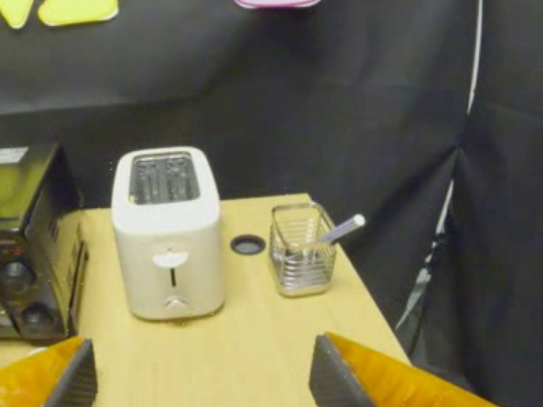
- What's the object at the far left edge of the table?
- It's a dark toaster oven with knobs on the front.
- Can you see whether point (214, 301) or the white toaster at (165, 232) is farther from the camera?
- point (214, 301)
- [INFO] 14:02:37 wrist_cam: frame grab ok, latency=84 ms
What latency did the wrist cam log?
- 84 ms
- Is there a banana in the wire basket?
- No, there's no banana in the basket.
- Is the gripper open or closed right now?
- Open
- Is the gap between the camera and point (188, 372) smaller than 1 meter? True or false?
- true
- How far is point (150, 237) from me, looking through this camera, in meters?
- 0.458 meters
